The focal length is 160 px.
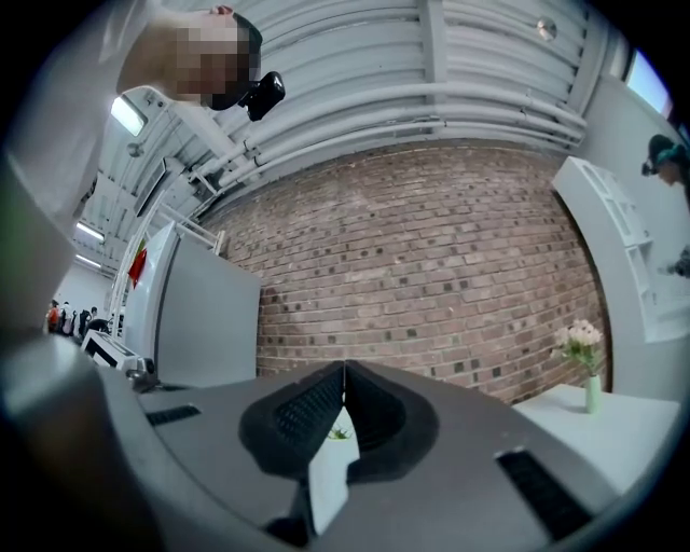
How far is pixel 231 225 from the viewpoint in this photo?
1319 mm

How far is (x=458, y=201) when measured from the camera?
0.804 m

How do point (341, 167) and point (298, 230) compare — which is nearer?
point (298, 230)

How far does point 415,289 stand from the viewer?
717 mm

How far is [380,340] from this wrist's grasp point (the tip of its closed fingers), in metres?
0.642

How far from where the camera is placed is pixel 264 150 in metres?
1.122

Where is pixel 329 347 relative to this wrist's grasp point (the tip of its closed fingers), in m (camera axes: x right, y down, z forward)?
(-0.075, 0.286, 0.624)

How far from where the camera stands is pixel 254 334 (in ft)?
2.511

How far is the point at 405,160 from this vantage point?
3.351ft

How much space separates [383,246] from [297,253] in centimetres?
51.2

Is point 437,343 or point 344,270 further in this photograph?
point 344,270

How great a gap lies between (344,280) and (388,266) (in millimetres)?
232

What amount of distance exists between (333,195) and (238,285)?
0.821 metres

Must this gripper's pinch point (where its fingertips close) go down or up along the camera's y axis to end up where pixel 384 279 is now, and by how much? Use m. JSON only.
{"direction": "up", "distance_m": 0.034}

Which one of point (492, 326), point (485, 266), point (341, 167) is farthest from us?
point (341, 167)

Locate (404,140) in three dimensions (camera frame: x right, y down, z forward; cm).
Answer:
(49.7, -115.9, 111.6)

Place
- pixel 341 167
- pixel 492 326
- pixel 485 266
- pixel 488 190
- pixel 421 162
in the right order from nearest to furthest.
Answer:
pixel 492 326 → pixel 485 266 → pixel 488 190 → pixel 421 162 → pixel 341 167

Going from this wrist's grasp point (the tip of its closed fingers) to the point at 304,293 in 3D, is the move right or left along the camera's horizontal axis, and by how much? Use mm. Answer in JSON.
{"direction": "left", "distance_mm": 221}

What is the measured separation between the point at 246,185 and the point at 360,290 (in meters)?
1.771

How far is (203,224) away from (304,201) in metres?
1.522

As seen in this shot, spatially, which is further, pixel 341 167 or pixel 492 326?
pixel 341 167

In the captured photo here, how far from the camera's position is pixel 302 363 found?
28.94 inches

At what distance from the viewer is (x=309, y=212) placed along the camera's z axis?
105.8 centimetres

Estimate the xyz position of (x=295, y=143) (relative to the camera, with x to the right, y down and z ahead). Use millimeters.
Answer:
(-398, -1037, 1043)

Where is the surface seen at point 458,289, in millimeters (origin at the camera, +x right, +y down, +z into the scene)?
(513, 62, 660)

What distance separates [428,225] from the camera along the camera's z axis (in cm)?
80.3

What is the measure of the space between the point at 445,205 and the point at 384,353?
2.836 ft
